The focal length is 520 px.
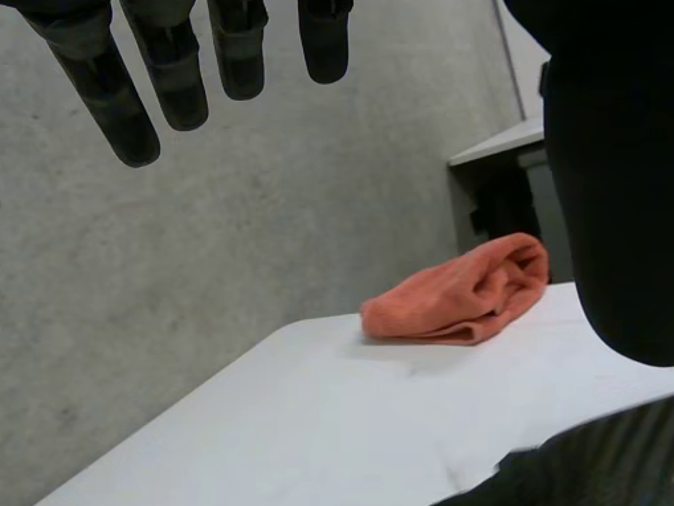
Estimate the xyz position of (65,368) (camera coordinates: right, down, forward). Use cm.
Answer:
(-35.2, 15.1, 66.7)

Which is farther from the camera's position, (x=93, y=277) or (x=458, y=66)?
(x=458, y=66)

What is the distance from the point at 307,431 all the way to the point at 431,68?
1.53 meters

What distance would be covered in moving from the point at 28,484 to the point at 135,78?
0.60m

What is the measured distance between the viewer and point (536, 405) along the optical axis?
448 millimetres

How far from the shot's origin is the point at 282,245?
3.431ft

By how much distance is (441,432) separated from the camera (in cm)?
45.9

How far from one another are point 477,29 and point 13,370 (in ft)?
7.27

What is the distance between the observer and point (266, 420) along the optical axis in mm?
604

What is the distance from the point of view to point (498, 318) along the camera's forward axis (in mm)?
624

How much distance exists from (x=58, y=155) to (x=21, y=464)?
1.307 feet

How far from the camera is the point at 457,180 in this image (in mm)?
1831

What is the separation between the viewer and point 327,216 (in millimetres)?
1183

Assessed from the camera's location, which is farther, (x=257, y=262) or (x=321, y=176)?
(x=321, y=176)

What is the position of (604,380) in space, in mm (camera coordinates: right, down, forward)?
(237, 113, 450)

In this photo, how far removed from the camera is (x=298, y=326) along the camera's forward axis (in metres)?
0.96

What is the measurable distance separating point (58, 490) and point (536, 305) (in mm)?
640

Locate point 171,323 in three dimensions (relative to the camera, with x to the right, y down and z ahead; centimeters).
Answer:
(-25.8, 11.1, 80.7)

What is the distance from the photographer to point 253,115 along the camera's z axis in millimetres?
1043

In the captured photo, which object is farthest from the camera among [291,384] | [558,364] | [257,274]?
[257,274]

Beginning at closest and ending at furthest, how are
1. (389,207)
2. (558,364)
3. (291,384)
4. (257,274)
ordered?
(558,364) → (291,384) → (257,274) → (389,207)

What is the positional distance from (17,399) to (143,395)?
170 mm

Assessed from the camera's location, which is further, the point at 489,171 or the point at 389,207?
the point at 489,171
